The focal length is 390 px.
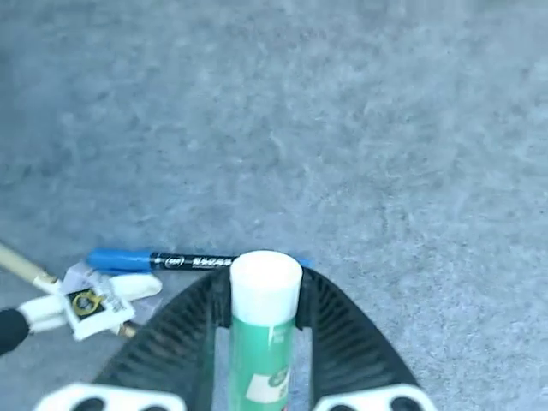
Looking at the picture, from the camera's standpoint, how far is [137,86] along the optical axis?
0.745 feet

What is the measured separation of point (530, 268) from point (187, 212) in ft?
0.717

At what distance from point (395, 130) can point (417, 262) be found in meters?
0.085

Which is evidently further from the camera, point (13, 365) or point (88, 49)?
point (13, 365)

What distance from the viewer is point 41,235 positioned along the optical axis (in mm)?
253

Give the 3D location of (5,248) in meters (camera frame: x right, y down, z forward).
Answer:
(-0.183, 0.028, 0.254)

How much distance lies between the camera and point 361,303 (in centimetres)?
25.4

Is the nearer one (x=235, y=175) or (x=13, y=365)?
(x=235, y=175)

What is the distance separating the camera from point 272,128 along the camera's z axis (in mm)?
228

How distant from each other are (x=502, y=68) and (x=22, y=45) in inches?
10.88

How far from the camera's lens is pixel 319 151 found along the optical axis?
230mm

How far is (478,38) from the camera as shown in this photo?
0.690 feet

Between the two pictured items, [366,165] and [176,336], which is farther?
[366,165]

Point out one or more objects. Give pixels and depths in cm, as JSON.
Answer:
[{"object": "glue stick", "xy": [262, 343], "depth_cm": 11.6}]

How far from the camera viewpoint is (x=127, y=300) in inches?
9.78

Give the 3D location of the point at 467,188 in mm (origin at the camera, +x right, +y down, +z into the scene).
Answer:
(110, -10, 232)

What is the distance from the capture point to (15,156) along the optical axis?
0.241 meters

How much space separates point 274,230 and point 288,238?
1.0 centimetres
